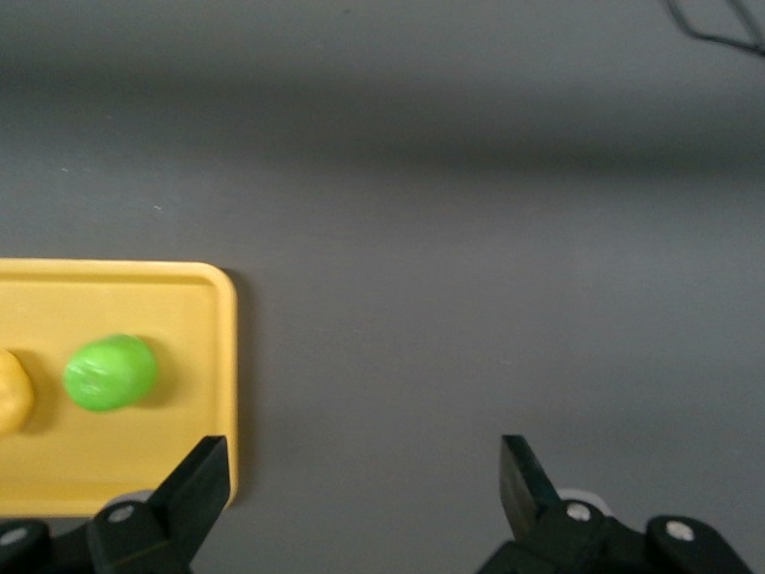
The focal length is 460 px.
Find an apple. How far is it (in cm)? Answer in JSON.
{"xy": [110, 372], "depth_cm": 43.1}
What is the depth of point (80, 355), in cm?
43.2
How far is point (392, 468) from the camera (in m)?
0.515
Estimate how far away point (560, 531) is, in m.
0.098
